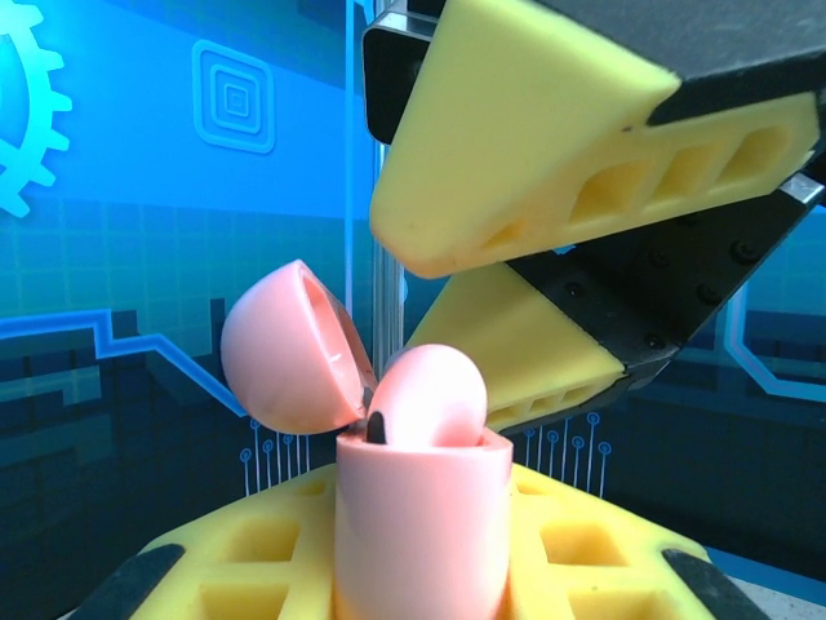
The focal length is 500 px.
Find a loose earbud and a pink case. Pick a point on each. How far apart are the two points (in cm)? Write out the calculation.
Loose earbud: at (429, 389), depth ≈ 6.1 cm
Pink case: at (420, 518), depth ≈ 5.1 cm
Difference in the image plane ≈ 1.2 cm
Depth difference = 6.1 − 5.1 = 1.0 cm
Distance = √(difference in the image plane² + depth difference²) = √(1.2² + 1.0²) = 1.6 cm
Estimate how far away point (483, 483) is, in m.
0.053
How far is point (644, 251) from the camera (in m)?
0.135
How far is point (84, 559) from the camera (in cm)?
50.2
